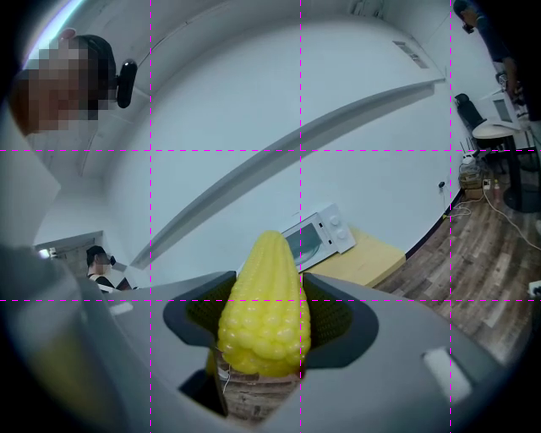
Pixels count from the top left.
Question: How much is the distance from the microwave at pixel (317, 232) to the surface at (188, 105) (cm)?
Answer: 152.4 cm

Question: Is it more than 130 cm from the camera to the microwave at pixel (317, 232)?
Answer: no

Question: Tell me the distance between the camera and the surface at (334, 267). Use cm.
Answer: 53.9 cm

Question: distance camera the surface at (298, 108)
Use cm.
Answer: 74.7 cm

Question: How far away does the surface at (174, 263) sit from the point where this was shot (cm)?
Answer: 123.9 cm

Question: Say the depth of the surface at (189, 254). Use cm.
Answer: 118.2 cm

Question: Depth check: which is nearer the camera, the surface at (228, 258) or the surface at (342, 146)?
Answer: the surface at (342, 146)

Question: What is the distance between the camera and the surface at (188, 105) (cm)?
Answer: 86.3 cm

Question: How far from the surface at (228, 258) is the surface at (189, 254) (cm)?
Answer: 46.7 cm

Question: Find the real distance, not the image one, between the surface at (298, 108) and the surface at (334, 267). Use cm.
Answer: 102.8 cm

